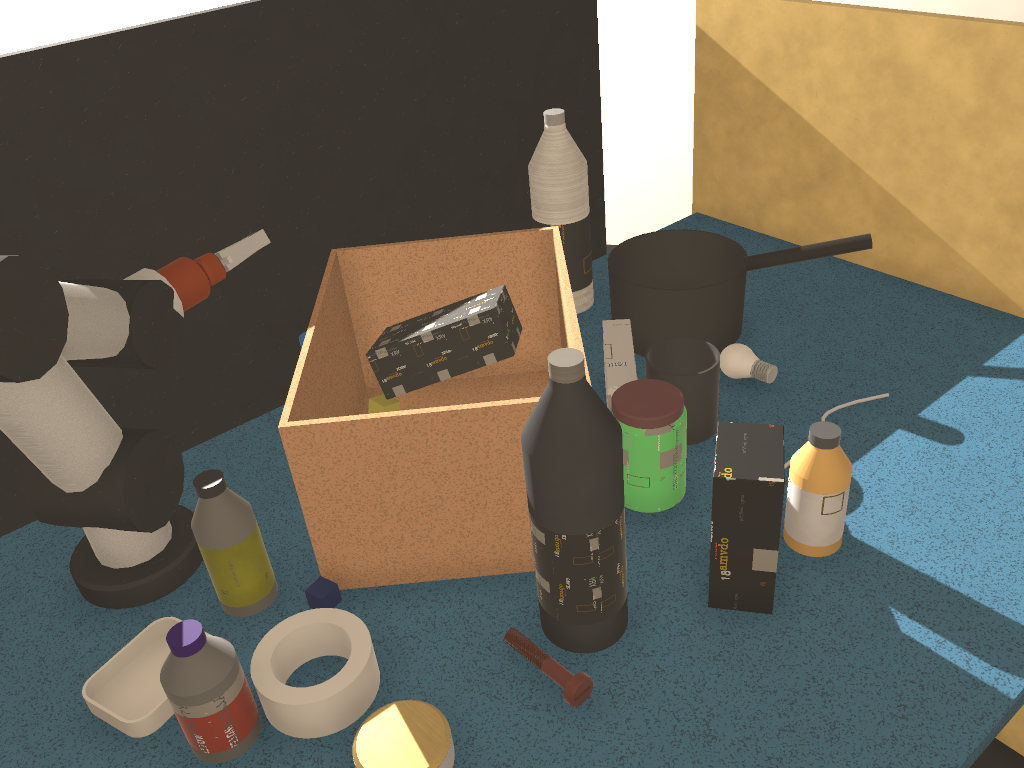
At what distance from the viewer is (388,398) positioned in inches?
41.53

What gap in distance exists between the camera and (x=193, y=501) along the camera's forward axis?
1.126m

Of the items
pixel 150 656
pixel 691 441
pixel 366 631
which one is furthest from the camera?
pixel 691 441

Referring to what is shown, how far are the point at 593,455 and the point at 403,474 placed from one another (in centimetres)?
22.9

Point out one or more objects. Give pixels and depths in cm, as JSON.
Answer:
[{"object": "bottle", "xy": [576, 510], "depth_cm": 77.4}]

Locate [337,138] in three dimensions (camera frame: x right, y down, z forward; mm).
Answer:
(-288, -405, 1490)

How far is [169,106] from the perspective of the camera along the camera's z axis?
51.26 inches

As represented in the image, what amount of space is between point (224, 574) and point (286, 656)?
0.113 metres

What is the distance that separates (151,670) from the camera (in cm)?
90.3

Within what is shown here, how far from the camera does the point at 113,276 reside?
134.4 centimetres

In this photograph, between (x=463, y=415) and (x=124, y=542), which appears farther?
(x=124, y=542)

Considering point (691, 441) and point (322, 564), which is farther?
point (691, 441)

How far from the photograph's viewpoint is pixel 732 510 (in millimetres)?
830

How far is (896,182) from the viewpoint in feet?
4.496

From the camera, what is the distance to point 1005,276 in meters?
1.298

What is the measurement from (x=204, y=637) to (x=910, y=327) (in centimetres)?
104.2

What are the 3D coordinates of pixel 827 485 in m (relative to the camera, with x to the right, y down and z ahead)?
(0.314, 0.101, 0.897)

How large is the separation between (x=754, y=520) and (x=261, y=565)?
501mm
